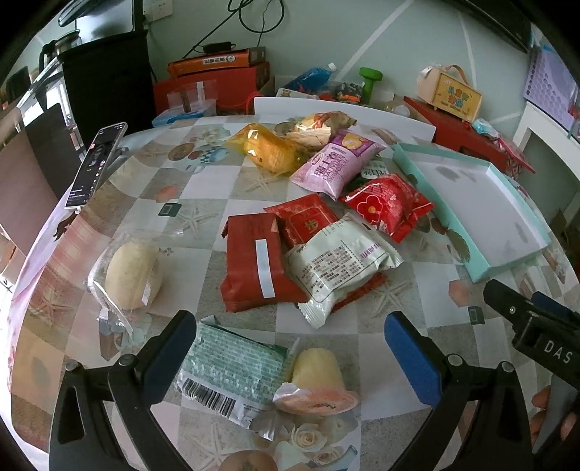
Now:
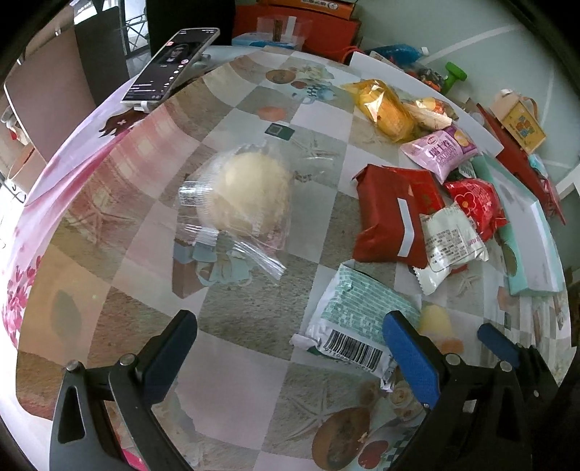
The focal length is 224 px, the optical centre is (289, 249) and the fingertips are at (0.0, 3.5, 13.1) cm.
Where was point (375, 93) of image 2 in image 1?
[252, 137]
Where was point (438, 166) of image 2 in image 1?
[326, 183]
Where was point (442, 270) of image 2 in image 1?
[326, 299]
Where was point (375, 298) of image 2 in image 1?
[225, 349]
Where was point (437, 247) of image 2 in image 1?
[315, 275]
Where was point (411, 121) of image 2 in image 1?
[292, 149]
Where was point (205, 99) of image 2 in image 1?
[113, 198]
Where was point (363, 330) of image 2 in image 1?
[214, 379]
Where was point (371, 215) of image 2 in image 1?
[227, 267]
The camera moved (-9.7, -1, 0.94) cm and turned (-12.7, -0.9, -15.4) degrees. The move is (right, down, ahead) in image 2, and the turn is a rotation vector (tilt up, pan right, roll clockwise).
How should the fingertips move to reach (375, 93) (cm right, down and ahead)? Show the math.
In image 1: (252, 137)
Lens distortion: too large to triangulate
Depth ≈ 19.7 cm
Right of the camera ≈ 10.0 cm
Down from the camera ≈ -18.0 cm
From the fingertips = (right, down, depth) - fingertips = (10.0, -18.0, 19.7) - (0.0, 3.5, 13.1) = (10.0, -21.5, 6.6) cm
Is that point where the fingertips would close? no
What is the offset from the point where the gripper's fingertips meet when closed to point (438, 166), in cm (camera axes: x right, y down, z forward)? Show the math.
In image 1: (326, 183)
Lens distortion: too large to triangulate
Depth ≈ 19.0 cm
Right of the camera ≈ 16.1 cm
Down from the camera ≈ -8.9 cm
From the fingertips = (right, down, depth) - fingertips = (16.1, -8.9, 19.0) - (0.0, 3.5, 13.1) = (16.1, -12.4, 5.9) cm
Is that point where the fingertips would close? no
